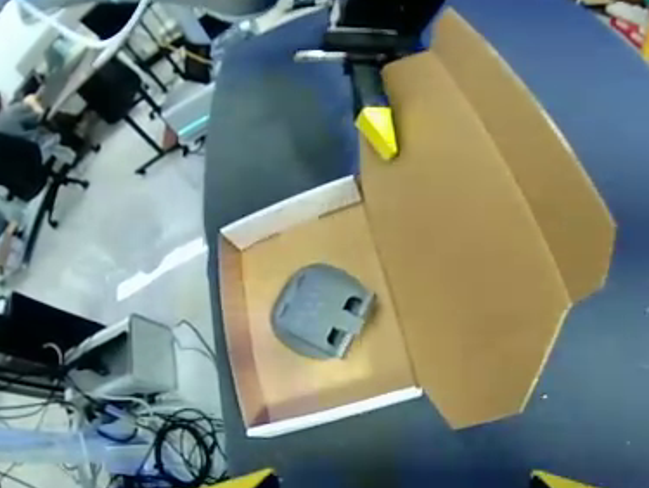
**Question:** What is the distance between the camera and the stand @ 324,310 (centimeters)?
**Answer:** 30.4

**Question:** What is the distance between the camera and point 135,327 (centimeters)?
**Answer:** 102.5

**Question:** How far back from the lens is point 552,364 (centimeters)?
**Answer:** 24.1

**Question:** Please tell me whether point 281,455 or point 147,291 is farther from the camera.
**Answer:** point 147,291

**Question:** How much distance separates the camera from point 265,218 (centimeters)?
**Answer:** 36.1

